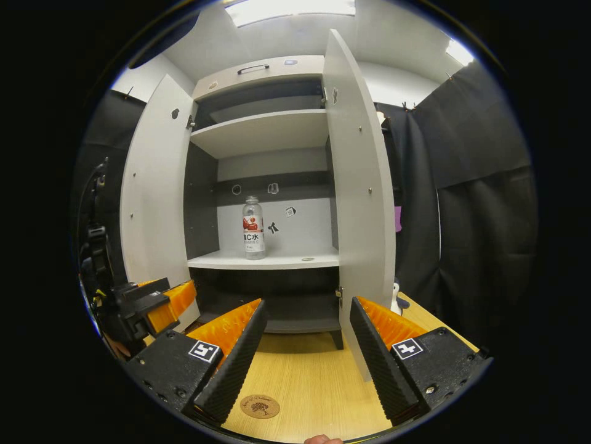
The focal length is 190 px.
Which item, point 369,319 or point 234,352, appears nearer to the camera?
point 234,352

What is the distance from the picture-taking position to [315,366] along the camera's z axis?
33.9 cm

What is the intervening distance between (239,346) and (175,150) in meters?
0.60

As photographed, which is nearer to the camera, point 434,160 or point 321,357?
point 321,357

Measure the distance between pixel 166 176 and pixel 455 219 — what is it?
1.31 metres

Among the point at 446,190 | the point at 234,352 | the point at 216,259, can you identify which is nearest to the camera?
the point at 234,352

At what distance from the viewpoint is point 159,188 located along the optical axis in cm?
39.1

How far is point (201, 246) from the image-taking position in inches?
24.52

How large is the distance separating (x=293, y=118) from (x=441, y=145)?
919 mm

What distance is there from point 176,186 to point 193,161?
149mm

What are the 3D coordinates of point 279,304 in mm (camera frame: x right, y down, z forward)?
(-59, 321, 587)

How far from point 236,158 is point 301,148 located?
29.1 cm

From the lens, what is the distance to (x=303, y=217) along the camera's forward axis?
74.2 centimetres

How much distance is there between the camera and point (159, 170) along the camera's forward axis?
14.87 inches

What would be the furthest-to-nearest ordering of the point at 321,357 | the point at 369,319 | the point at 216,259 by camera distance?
the point at 216,259, the point at 321,357, the point at 369,319

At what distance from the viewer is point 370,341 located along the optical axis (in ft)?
0.27

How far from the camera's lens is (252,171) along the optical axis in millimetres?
761

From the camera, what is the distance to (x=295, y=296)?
64.5 centimetres

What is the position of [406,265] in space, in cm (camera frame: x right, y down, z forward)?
(65.7, 28.0, 93.4)

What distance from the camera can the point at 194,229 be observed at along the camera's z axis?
585 millimetres

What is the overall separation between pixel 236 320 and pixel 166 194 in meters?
0.49

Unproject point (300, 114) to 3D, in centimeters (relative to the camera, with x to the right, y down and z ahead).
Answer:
(1.1, -35.7, 44.8)

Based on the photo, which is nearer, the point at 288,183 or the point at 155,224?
the point at 155,224
